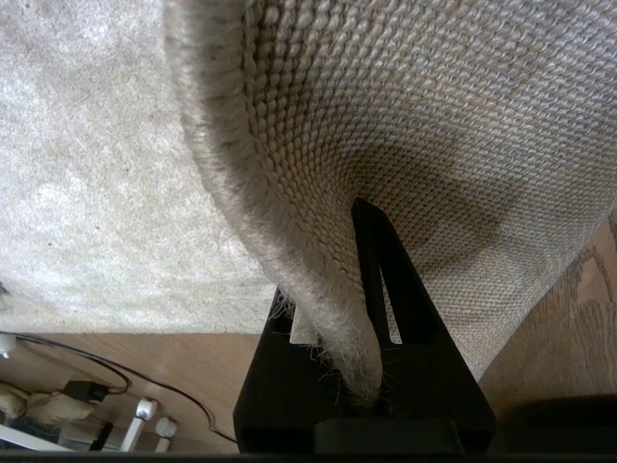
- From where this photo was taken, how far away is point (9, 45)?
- 27.5 cm
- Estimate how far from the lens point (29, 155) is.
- 36.1 cm
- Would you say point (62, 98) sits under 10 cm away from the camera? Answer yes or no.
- no
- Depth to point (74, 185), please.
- 38.2 cm
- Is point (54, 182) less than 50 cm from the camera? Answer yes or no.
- yes
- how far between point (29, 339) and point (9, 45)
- 78.0 cm
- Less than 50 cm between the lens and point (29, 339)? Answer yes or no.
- no
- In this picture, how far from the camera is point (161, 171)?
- 33.9 cm
